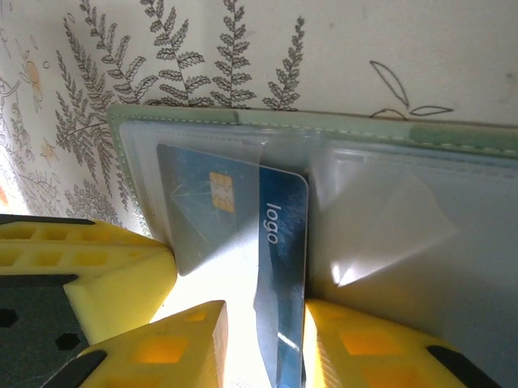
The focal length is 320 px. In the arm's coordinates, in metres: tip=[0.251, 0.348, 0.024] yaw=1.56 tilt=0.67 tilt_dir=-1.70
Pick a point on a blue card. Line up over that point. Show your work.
Blue card: pixel (283, 234)
Spot straight below the gripper: (273, 306)
Offset right in the image ≈ 0.004 m
Offset up in the image ≈ 0.026 m
Image right, in the arm's axes = (cos(yaw), sin(yaw)) = (cos(1.56), sin(1.56)) = (0.011, 1.000)
Image up, in the arm's axes = (-sin(yaw), cos(yaw)) = (-1.000, 0.011)
Move = offset right × image right + offset up × image up = 0.004 × (0.011, 1.000) + 0.026 × (-1.000, 0.011) = (-0.026, 0.004) m
Goal = tip + move = (0.251, 0.348) + (-0.026, 0.004) = (0.225, 0.352) m
Length of the move = √((-0.026)² + 0.004²) = 0.026 m
Lined up already (within 0.02 m)? 0.026 ≥ 0.02, so no
